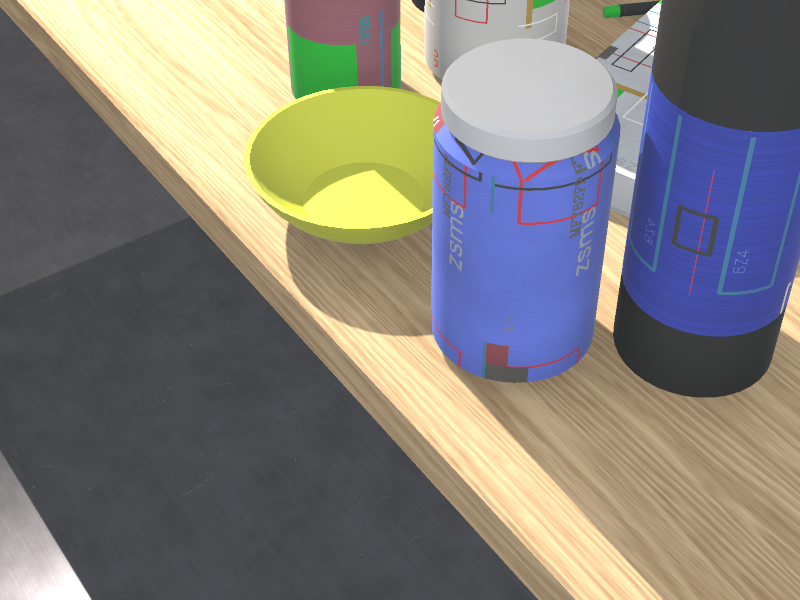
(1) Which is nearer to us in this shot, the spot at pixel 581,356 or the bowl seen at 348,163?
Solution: The spot at pixel 581,356.
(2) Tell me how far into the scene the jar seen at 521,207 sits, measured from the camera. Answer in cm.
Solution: 51.9 centimeters.
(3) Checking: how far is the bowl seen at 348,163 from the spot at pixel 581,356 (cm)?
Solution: 19.1 centimeters.
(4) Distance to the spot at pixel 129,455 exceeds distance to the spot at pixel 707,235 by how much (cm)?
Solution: 96.3 centimeters.
